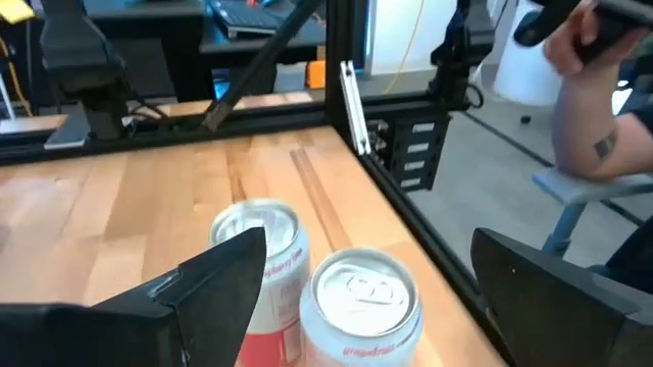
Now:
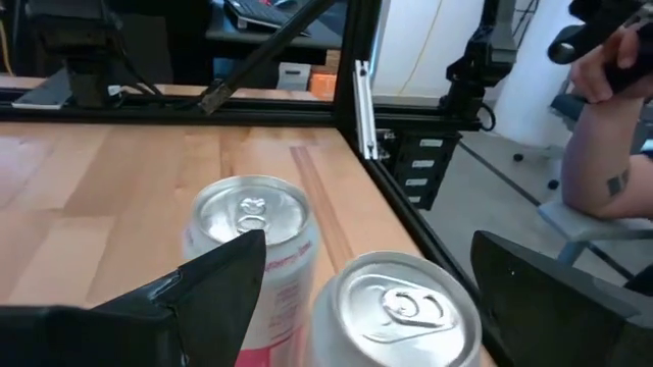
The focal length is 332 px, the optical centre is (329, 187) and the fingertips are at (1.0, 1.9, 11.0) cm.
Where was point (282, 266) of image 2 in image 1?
[280, 270]
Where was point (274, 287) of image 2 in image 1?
[276, 286]
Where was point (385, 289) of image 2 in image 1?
[351, 277]
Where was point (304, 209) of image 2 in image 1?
[295, 222]
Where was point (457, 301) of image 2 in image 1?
[406, 284]
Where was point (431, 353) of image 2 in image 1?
[379, 321]
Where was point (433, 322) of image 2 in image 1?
[384, 301]
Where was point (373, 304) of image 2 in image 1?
[343, 289]
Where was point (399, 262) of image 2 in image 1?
[365, 256]
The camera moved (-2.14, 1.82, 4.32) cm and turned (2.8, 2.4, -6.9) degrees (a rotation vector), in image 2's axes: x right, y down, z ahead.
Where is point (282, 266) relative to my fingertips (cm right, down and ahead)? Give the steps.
Same point in image 1: (280, 270)
Lens distortion: small
Without the rotation = (280, 270) rotated by (-2.8, -2.4, 6.9) degrees = (254, 281)
Parallax in x = 254 - 282 = -28 px
Pixels from centre = 254 - 329 = -75 px
Depth = (focal length × move right - pixels from centre × move ahead) / parallax = (332 × (-2.14) - (-75) × 4.32) / (-28) = (-710.48 - (-324)) / (-28) = -386.48 / (-28) = 13.8 cm
Right of the camera = (x - centre x) × depth / focal length = (282 - 329) × 13.8 / 332 = -2.0 cm
Down from the camera = (y - centre y) × depth / focal length = (266 - 187) × 13.8 / 332 = 3.3 cm
From the fingertips = (right, down, depth) - fingertips = (-2.0, 3.3, 13.8) - (1.0, 1.9, 11.0) = (-3.0, 1.4, 2.8) cm
If I closed now, would that point be between the fingertips? no
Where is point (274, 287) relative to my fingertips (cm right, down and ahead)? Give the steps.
Same point in image 1: (276, 286)
Lens distortion: small
Without the rotation = (276, 286) rotated by (-2.8, -2.4, 6.9) degrees = (248, 297)
Parallax in x = 248 - 274 = -26 px
Pixels from centre = 248 - 329 = -81 px
Depth = (focal length × move right - pixels from centre × move ahead) / parallax = (332 × (-2.14) - (-81) × 4.32) / (-26) = (-710.48 - (-349.92)) / (-26) = -360.56 / (-26) = 13.9 cm
Right of the camera = (x - centre x) × depth / focal length = (274 - 329) × 13.9 / 332 = -2.3 cm
Down from the camera = (y - centre y) × depth / focal length = (287 - 187) × 13.9 / 332 = 4.2 cm
From the fingertips = (right, down, depth) - fingertips = (-2.3, 4.2, 13.9) - (1.0, 1.9, 11.0) = (-3.3, 2.3, 2.9) cm
If I closed now, would that point be between the fingertips? no
